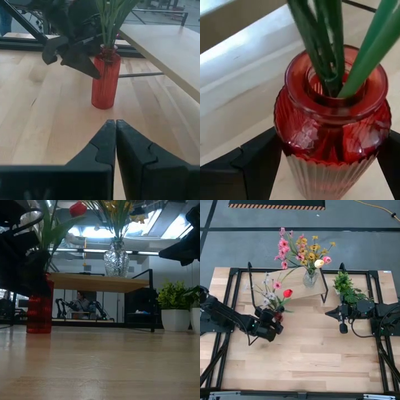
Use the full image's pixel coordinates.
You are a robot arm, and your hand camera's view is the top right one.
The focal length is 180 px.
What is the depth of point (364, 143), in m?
0.07
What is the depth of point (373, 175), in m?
0.17
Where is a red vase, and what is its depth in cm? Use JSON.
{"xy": [331, 125], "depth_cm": 7.1}
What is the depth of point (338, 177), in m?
0.08
